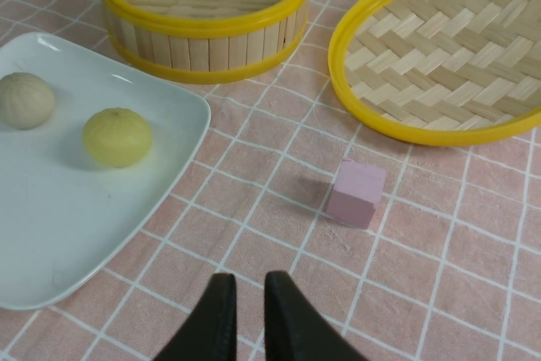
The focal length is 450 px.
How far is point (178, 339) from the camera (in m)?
0.083
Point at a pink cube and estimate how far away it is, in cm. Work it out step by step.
Pixel: (357, 192)
Edge pixels: (347, 223), (366, 165)
Apparent span = √((366 − 347)² + (223 − 165)²) = 61 px
Physical span ≈ 4.7 cm
Depth = focal length × physical span / apparent span = 450 × 4.7 / 61 = 34.7 cm
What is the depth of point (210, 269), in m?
0.335
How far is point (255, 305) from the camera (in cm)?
31.8
